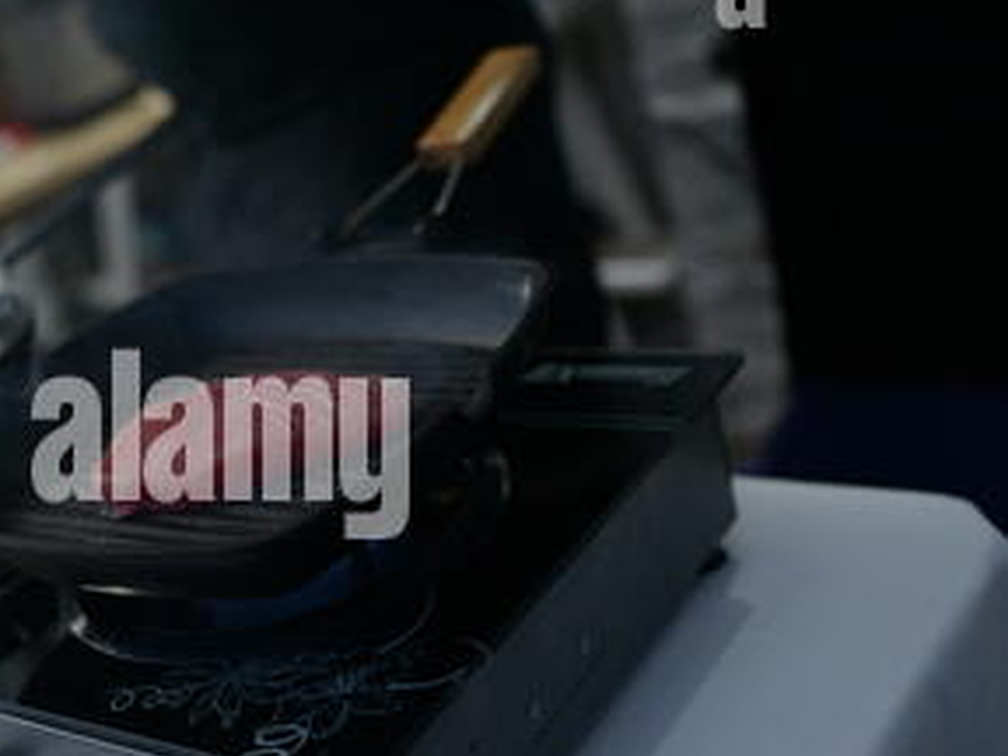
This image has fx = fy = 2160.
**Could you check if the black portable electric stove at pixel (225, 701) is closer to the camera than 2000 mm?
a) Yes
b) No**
a) Yes

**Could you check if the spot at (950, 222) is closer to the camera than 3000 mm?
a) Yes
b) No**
a) Yes

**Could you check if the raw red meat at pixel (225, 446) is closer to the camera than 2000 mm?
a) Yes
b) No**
a) Yes

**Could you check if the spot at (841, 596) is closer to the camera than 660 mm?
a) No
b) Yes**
a) No

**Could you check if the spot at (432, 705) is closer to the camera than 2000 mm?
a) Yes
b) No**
a) Yes

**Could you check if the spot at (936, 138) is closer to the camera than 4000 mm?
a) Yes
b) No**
a) Yes

